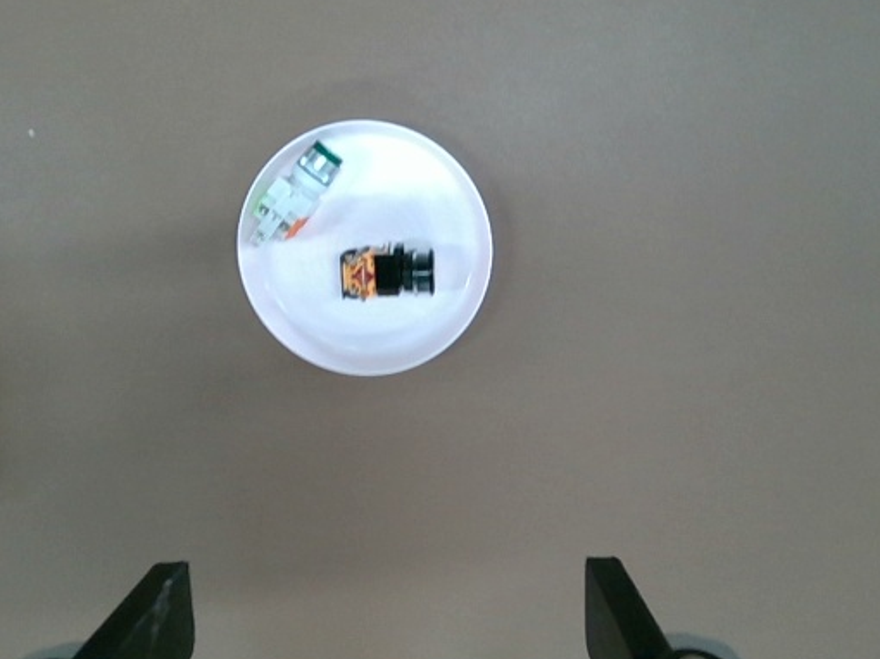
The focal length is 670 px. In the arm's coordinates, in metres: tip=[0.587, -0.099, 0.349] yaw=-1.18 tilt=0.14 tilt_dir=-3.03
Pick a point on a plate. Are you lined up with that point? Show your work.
Plate: pixel (402, 188)
Where the gripper would land: (429, 294)
Offset right in the image ≈ -0.019 m
Offset up in the image ≈ 0.078 m
Image right, in the arm's axes = (cos(yaw), sin(yaw)) = (cos(-1.18), sin(-1.18)) = (0.381, -0.925)
Image up, in the arm's axes = (-sin(yaw), cos(yaw)) = (0.925, 0.381)
Move = offset right * image right + offset up * image up = -0.019 * (0.381, -0.925) + 0.078 * (0.925, 0.381) = (0.065, 0.047) m
Goal = tip + move = (0.587, -0.099) + (0.065, 0.047) = (0.652, -0.052) m
Distance to move = sqrt(0.065^2 + 0.047^2) = 0.080 m
Lined up (within 0.02 m)? 0.080 >= 0.02, so no
